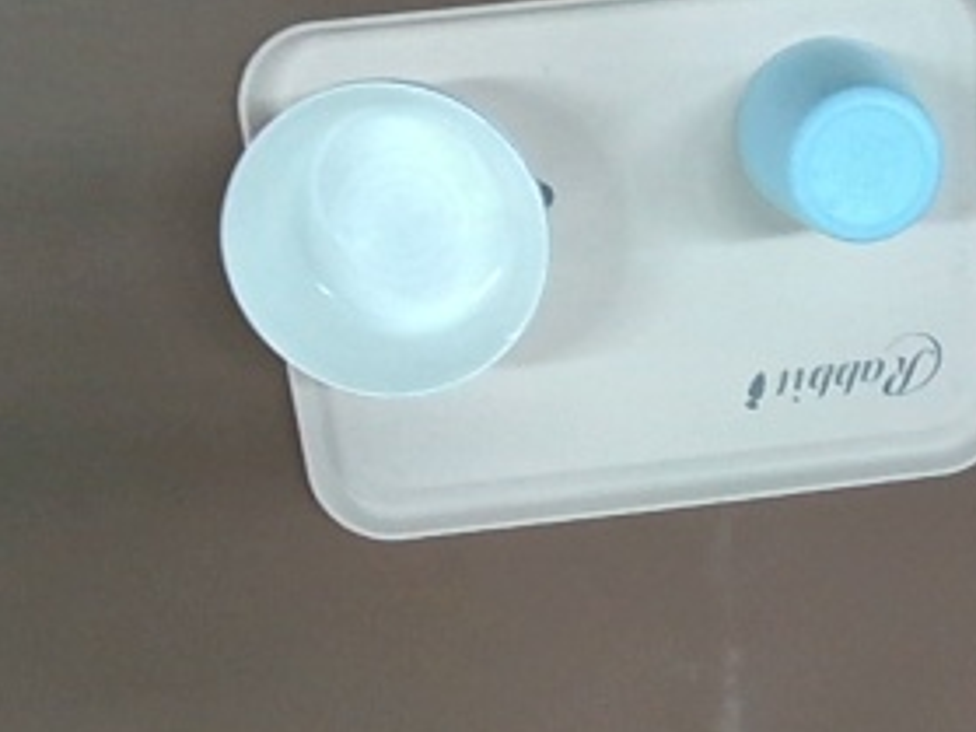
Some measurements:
[request] To push the light blue cup at pixel [841, 145] closer to the white bowl-like cup at pixel [379, 211], which way in the camera image should the gripper shove it, right or left?
[a] right [b] left
[reply] b
[request] If a vertical crop line were drawn between the light blue cup at pixel [841, 145] and the white bowl-like cup at pixel [379, 211], which side, right or left, should you keep to retain the light blue cup at pixel [841, 145]?
[a] right [b] left
[reply] a
[request] If this photo were printed as a transparency, would the white tray at pixel [715, 351] appear on the right or left when viewed face-down?
[a] left [b] right
[reply] a
